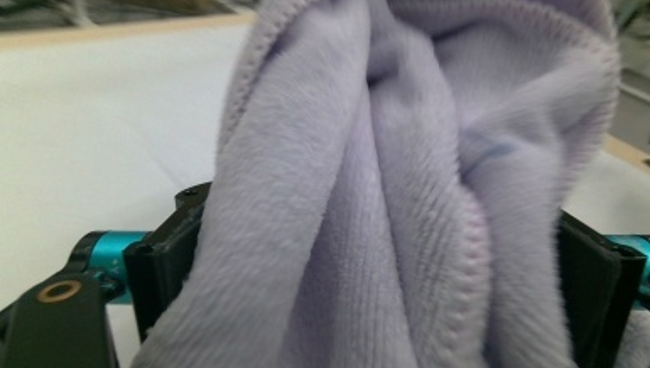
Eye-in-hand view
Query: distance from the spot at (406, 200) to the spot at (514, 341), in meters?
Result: 0.034 m or so.
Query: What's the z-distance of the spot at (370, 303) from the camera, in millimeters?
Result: 71 mm.
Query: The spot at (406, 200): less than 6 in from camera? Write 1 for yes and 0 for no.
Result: 1
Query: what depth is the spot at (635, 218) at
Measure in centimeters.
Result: The depth is 26.0 cm.
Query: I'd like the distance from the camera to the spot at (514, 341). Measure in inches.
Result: I'd estimate 2.7 in.
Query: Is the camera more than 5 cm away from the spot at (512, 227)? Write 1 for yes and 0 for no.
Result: 1
